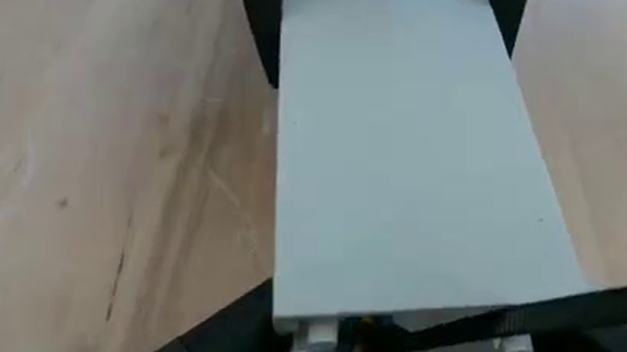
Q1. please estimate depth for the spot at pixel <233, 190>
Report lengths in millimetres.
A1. That's 154 millimetres.

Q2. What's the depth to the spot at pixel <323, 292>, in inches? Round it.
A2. Looks like 3 inches.

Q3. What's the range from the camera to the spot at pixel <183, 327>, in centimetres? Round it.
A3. Somewhere near 13 centimetres.

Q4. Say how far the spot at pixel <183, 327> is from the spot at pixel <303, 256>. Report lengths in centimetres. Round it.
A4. Roughly 6 centimetres in a straight line.

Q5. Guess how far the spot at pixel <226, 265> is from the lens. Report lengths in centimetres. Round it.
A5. 14 centimetres.

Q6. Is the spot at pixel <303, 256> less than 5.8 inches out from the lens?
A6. Yes

